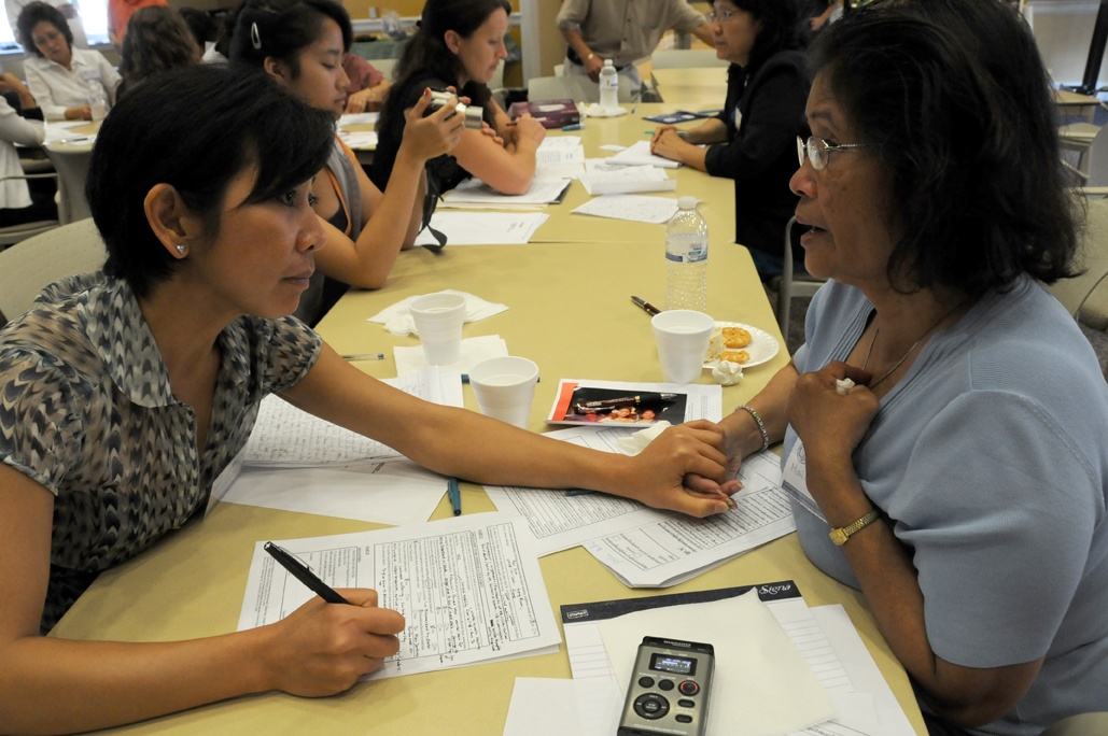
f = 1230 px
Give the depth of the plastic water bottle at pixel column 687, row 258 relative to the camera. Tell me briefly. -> Its depth is about 1523 mm.
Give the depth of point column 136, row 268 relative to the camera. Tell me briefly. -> Its depth is about 1020 mm.
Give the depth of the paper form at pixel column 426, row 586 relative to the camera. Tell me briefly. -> Its depth is about 986 mm.
